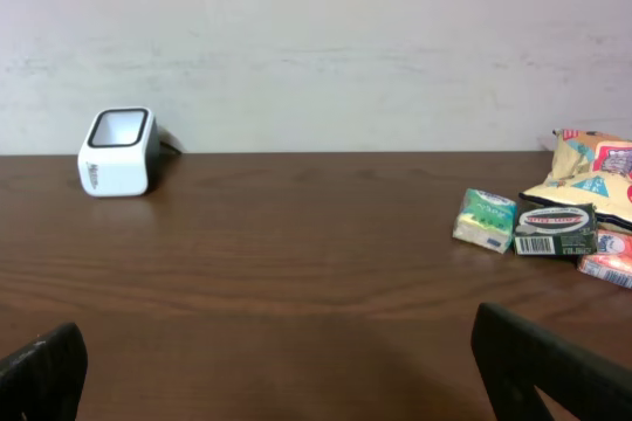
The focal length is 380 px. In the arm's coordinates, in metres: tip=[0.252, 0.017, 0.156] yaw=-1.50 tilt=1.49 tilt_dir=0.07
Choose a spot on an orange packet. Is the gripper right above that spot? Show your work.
Orange packet: at (616, 264)
Where the gripper would land: below the image
Gap right in the image: about 0.303 m
Gap up in the image: about 0.201 m
Image right, in the arm's axes = (cos(yaw), sin(yaw)) = (cos(-1.50), sin(-1.50)) = (0.071, -0.997)
Image up, in the arm's axes = (-sin(yaw), cos(yaw)) = (0.997, 0.071)
Move = gap right * image right + gap up * image up = 0.303 * (0.071, -0.997) + 0.201 * (0.997, 0.071) = (0.222, -0.288) m
New position = tip + move = (0.252, 0.017) + (0.222, -0.288) = (0.474, -0.271) m
Length of the move = sqrt(0.222^2 + (-0.288)^2) = 0.364 m
Lined up (within 0.02 m)? 0.364 >= 0.02, so no
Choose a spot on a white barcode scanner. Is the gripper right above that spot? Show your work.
White barcode scanner: at (119, 152)
Where the gripper would land: below the image
Gap right in the image: about -0.192 m
Gap up in the image: about 0.389 m
Image right, in the arm's axes = (cos(yaw), sin(yaw)) = (cos(-1.50), sin(-1.50)) = (0.071, -0.997)
Image up, in the arm's axes = (-sin(yaw), cos(yaw)) = (0.997, 0.071)
Move = gap right * image right + gap up * image up = -0.192 * (0.071, -0.997) + 0.389 * (0.997, 0.071) = (0.374, 0.219) m
New position = tip + move = (0.252, 0.017) + (0.374, 0.219) = (0.626, 0.236) m
Length of the move = sqrt(0.374^2 + 0.219^2) = 0.433 m
Lined up (within 0.02 m)? 0.433 >= 0.02, so no
